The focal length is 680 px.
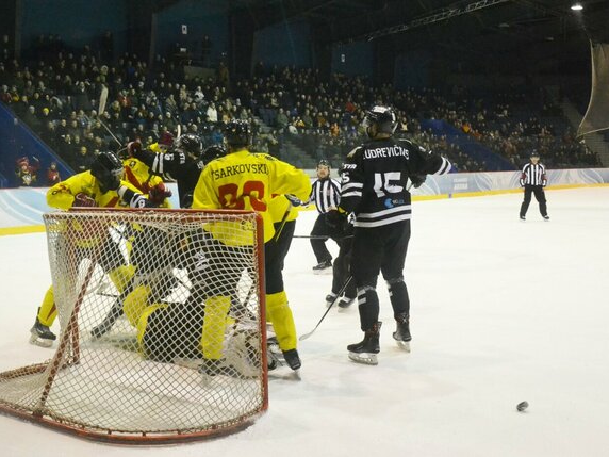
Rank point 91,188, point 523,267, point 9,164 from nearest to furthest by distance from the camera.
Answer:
point 91,188
point 523,267
point 9,164

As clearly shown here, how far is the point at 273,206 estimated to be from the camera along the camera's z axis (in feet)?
11.7

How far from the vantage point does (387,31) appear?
79.6ft

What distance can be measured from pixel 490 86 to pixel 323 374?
2885cm

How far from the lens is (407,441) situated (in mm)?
2650

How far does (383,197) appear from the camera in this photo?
3.81 metres

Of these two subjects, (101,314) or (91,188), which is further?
(91,188)

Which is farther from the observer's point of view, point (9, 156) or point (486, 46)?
point (486, 46)

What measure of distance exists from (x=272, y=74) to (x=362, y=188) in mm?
18876

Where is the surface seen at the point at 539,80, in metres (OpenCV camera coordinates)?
(10.84, -6.83, 31.40)

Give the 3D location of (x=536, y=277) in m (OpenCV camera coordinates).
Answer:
(2.26, 0.48, 6.63)

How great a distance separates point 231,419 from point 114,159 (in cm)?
183

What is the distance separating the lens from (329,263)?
282 inches

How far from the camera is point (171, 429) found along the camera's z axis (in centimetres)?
271

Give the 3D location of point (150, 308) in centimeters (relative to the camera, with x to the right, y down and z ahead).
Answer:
(-76, 40, 335)

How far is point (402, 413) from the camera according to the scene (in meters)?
2.97

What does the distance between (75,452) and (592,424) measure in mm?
2082

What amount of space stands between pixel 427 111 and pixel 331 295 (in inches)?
813

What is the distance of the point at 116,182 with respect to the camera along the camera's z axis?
404 centimetres

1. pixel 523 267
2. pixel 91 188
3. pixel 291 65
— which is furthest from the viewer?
pixel 291 65

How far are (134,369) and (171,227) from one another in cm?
71

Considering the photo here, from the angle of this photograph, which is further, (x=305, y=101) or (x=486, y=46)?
(x=486, y=46)

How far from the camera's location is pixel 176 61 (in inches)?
778
